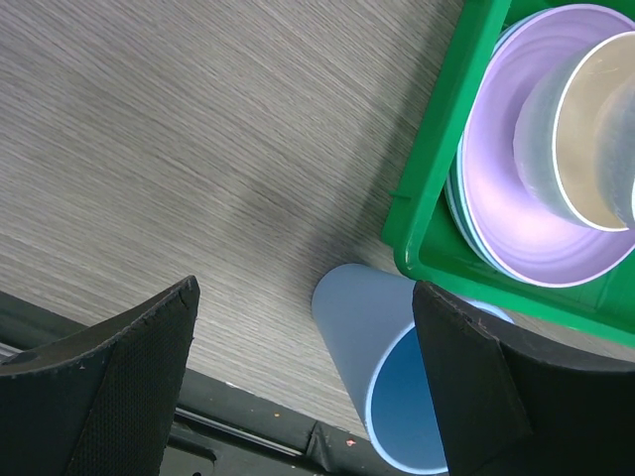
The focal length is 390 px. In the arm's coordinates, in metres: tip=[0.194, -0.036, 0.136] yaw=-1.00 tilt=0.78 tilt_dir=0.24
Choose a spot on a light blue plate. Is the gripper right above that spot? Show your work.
Light blue plate: pixel (457, 210)
Spot straight below the gripper: (254, 239)
Gap right in the image: about 0.135 m
Gap up in the image: about 0.020 m
Image right, in the arm's axes = (cos(yaw), sin(yaw)) = (cos(-1.00), sin(-1.00)) = (0.540, -0.841)
Image up, in the arm's axes = (-sin(yaw), cos(yaw)) = (0.841, 0.540)
Move = gap right * image right + gap up * image up = 0.135 * (0.540, -0.841) + 0.020 * (0.841, 0.540) = (0.090, -0.103) m
Goal = tip + move = (0.194, -0.036) + (0.090, -0.103) = (0.284, -0.139) m
Length of the move = sqrt(0.090^2 + (-0.103)^2) = 0.137 m
Lined up (within 0.02 m)? 0.137 >= 0.02, so no
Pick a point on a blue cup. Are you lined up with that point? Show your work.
Blue cup: pixel (362, 332)
Spot straight below the gripper: (254, 239)
Gap right in the image: about 0.034 m
Gap up in the image: about -0.032 m
Image right, in the arm's axes = (cos(yaw), sin(yaw)) = (cos(-1.00), sin(-1.00)) = (0.540, -0.841)
Image up, in the arm's axes = (-sin(yaw), cos(yaw)) = (0.841, 0.540)
Move = gap right * image right + gap up * image up = 0.034 * (0.540, -0.841) + (-0.032) * (0.841, 0.540) = (-0.009, -0.046) m
Goal = tip + move = (0.194, -0.036) + (-0.009, -0.046) = (0.185, -0.082) m
Length of the move = sqrt((-0.009)^2 + (-0.046)^2) = 0.047 m
Lined up (within 0.02 m)? 0.047 >= 0.02, so no
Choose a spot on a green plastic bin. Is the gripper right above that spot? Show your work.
Green plastic bin: pixel (434, 183)
Spot straight below the gripper: (254, 239)
Gap right in the image: about 0.097 m
Gap up in the image: about 0.039 m
Image right, in the arm's axes = (cos(yaw), sin(yaw)) = (cos(-1.00), sin(-1.00)) = (0.540, -0.841)
Image up, in the arm's axes = (-sin(yaw), cos(yaw)) = (0.841, 0.540)
Move = gap right * image right + gap up * image up = 0.097 * (0.540, -0.841) + 0.039 * (0.841, 0.540) = (0.085, -0.061) m
Goal = tip + move = (0.194, -0.036) + (0.085, -0.061) = (0.279, -0.097) m
Length of the move = sqrt(0.085^2 + (-0.061)^2) = 0.105 m
Lined up (within 0.02 m)? 0.105 >= 0.02, so no
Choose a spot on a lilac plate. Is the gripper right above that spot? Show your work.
Lilac plate: pixel (511, 203)
Spot straight below the gripper: (254, 239)
Gap right in the image: about 0.193 m
Gap up in the image: about 0.023 m
Image right, in the arm's axes = (cos(yaw), sin(yaw)) = (cos(-1.00), sin(-1.00)) = (0.540, -0.841)
Image up, in the arm's axes = (-sin(yaw), cos(yaw)) = (0.841, 0.540)
Move = gap right * image right + gap up * image up = 0.193 * (0.540, -0.841) + 0.023 * (0.841, 0.540) = (0.124, -0.150) m
Goal = tip + move = (0.194, -0.036) + (0.124, -0.150) = (0.318, -0.186) m
Length of the move = sqrt(0.124^2 + (-0.150)^2) = 0.195 m
Lined up (within 0.02 m)? 0.195 >= 0.02, so no
